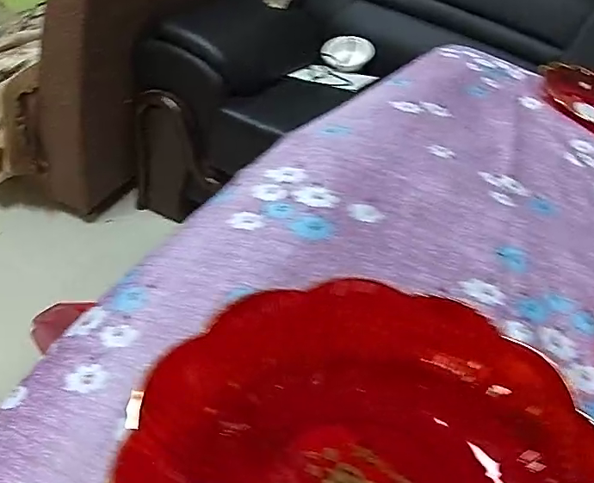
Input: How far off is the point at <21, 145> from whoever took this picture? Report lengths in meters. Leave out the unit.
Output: 1.354
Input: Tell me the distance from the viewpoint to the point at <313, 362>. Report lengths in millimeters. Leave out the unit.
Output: 240
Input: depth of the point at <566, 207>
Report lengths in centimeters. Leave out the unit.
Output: 42.5
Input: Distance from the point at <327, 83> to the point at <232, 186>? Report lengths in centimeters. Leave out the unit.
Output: 109.8
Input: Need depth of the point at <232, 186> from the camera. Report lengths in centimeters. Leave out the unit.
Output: 37.4
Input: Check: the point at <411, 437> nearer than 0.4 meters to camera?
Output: yes
